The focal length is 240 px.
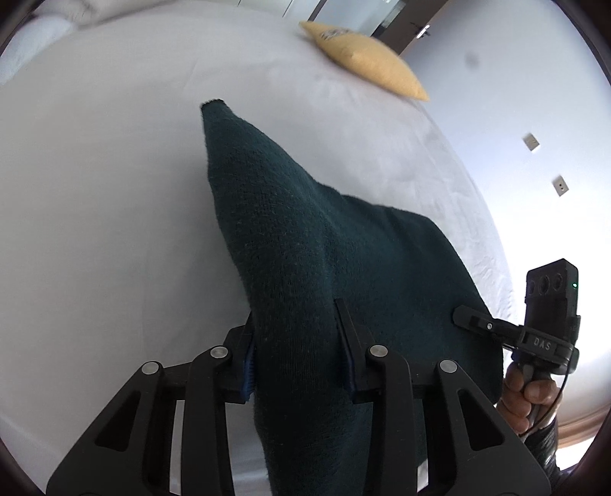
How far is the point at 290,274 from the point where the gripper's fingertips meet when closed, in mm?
33

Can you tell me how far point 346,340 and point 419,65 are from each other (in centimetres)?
279.9

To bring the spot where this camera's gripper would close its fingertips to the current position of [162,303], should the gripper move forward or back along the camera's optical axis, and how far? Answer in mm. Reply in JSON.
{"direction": "forward", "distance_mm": 43}

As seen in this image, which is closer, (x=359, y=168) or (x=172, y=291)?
(x=172, y=291)

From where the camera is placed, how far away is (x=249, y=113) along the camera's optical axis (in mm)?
327

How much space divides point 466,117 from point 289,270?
7.198ft

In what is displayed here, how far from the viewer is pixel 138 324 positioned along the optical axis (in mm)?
157

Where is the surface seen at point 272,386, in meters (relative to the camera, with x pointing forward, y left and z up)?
(0.086, 0.010, -0.059)

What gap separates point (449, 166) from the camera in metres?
0.62

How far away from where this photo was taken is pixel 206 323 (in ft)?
0.60

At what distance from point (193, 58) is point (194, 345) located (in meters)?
0.53

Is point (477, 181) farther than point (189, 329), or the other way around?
point (477, 181)

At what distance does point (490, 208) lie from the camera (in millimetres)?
1300

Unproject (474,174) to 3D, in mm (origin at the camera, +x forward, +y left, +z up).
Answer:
(1398, -1379, 556)

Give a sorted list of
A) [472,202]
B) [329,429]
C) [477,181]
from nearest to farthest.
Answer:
[329,429], [472,202], [477,181]

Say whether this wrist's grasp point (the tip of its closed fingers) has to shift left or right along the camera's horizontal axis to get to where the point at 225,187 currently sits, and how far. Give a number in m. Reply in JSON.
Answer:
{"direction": "left", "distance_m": 0.040}

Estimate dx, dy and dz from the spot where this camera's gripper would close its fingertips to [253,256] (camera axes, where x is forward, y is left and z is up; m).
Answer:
(-0.021, 0.020, 0.030)

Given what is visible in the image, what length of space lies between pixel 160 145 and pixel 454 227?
0.56 metres

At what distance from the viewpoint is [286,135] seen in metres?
0.33

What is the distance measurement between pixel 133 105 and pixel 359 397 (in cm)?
41.1

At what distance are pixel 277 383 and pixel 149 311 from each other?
0.14 m

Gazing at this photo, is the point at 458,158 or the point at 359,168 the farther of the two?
the point at 458,158

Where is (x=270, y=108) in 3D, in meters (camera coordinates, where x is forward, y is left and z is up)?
(0.355, 0.045, 0.235)

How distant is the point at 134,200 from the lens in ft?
0.65

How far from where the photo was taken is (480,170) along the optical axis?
1345 mm

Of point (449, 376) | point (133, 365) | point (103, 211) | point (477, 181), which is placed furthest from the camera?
point (477, 181)

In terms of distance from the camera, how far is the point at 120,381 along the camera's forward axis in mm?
128
